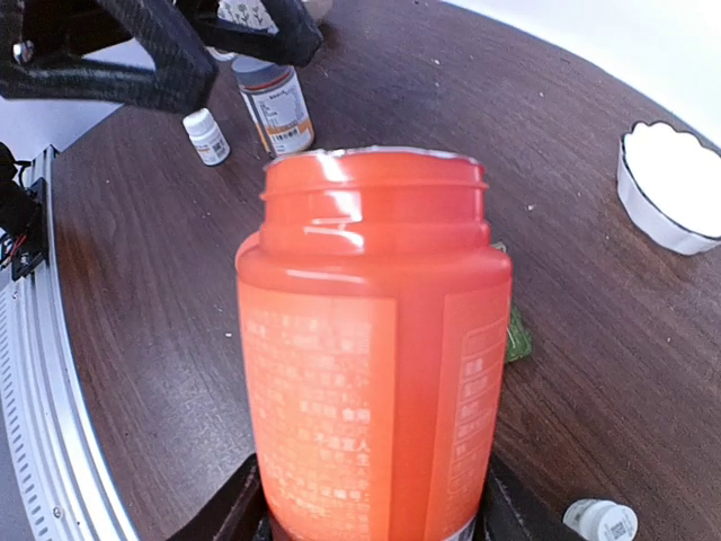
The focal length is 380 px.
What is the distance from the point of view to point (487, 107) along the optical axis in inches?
14.77

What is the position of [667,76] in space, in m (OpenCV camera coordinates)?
(0.390, -0.248, 0.343)

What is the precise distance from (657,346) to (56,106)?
0.88m

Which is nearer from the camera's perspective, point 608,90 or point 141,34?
point 141,34

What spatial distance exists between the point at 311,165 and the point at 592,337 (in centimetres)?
25.8

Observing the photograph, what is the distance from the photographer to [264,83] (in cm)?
29.1

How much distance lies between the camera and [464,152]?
1.127ft

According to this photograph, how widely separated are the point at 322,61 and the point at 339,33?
0.09 metres

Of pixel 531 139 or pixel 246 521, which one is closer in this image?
pixel 246 521

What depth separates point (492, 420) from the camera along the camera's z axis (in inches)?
2.62

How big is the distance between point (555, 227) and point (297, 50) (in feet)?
0.81

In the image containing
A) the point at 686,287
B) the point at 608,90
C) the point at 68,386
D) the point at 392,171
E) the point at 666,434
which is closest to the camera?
the point at 392,171

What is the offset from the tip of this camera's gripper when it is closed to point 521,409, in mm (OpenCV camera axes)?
(100, 38, 132)

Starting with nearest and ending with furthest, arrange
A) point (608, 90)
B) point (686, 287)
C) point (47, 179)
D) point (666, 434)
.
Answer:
point (666, 434) < point (686, 287) < point (608, 90) < point (47, 179)

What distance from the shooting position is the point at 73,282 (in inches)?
13.12

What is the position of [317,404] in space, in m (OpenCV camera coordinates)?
(-0.007, 0.021, 0.056)

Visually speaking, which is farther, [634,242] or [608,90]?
[608,90]

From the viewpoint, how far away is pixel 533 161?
1.076 ft

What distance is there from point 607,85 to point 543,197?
0.24 metres

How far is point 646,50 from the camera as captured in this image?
0.35 meters

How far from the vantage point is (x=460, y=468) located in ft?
0.20

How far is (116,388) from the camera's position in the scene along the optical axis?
0.875 ft

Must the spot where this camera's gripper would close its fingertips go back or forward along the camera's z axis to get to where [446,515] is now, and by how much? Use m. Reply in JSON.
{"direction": "back", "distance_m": 0.032}

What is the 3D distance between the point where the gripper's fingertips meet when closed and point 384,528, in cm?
3.6

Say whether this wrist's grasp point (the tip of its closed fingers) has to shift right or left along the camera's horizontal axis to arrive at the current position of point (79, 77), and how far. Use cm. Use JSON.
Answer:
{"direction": "left", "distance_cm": 9.0}

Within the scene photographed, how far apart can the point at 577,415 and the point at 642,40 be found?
0.47 meters

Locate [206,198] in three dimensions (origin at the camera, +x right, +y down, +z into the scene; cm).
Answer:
(-16.1, -7.0, 36.0)
